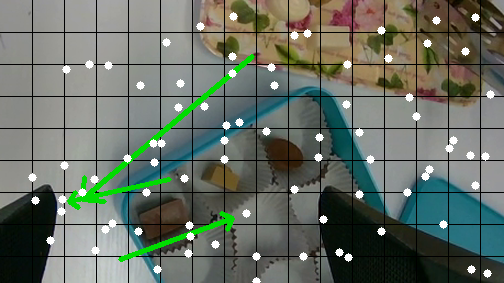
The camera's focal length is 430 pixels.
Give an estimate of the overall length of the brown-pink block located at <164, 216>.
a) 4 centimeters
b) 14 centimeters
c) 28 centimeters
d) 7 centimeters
a) 4 centimeters
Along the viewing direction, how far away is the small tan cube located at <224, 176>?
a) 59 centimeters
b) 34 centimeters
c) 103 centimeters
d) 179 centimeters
b) 34 centimeters
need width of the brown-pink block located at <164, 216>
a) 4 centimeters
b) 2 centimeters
b) 2 centimeters
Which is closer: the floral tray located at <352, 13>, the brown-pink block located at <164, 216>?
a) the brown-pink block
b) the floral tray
a) the brown-pink block
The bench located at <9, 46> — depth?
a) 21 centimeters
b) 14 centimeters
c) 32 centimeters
c) 32 centimeters
